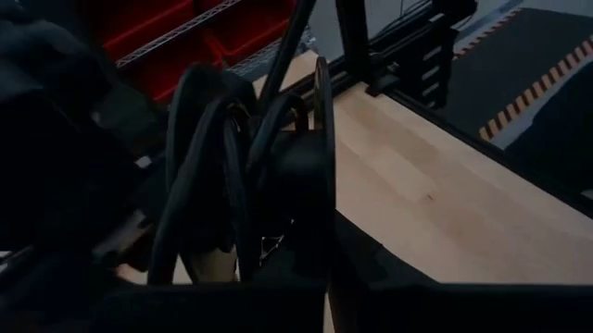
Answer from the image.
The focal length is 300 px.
1. Checking: how far is the spot at pixel (412,129) from the spot at pixel (526,16)?
A. 0.91 metres
B. 1.33 metres
C. 1.95 metres
C. 1.95 metres
2. Checking: how far is the spot at pixel (263,55) from the spot at pixel (536,252)?
A. 0.92 metres
B. 1.81 metres
C. 1.29 metres
D. 2.55 metres
B. 1.81 metres
3. Checking: how far is the spot at pixel (495,171) from the spot at pixel (455,84)?
A. 2.80 metres
B. 5.70 metres
C. 1.38 metres
D. 11.60 metres
C. 1.38 metres
4. Less than 0.1 metres between the lens and the spot at pixel (495,171)?
A. Yes
B. No
B. No
